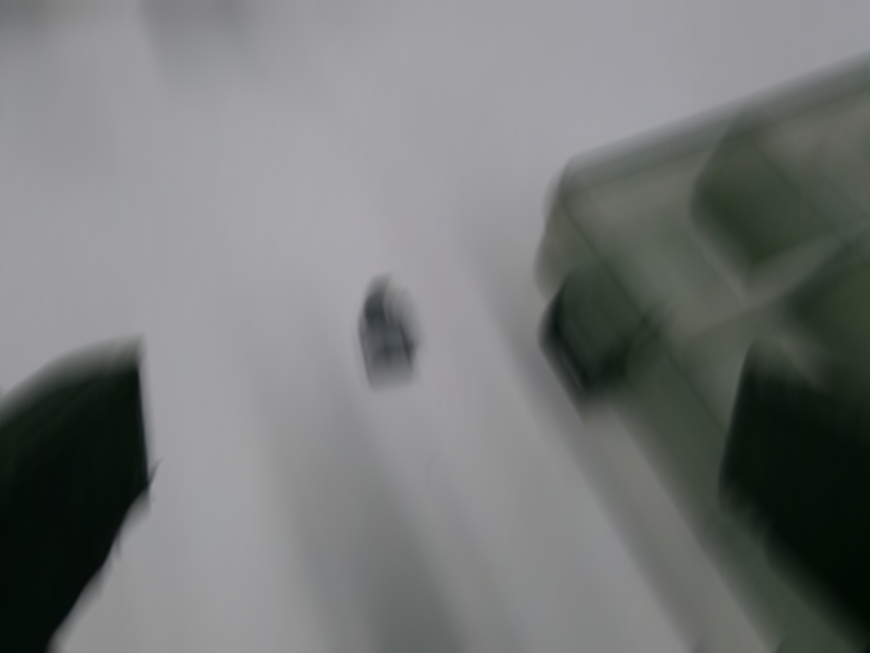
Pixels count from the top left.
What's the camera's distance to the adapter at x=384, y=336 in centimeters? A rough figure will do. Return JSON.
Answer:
{"result_cm": 18}
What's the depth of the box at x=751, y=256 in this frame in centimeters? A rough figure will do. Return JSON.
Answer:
{"result_cm": 19}
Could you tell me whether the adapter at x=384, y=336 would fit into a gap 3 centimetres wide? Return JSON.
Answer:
{"result": true}
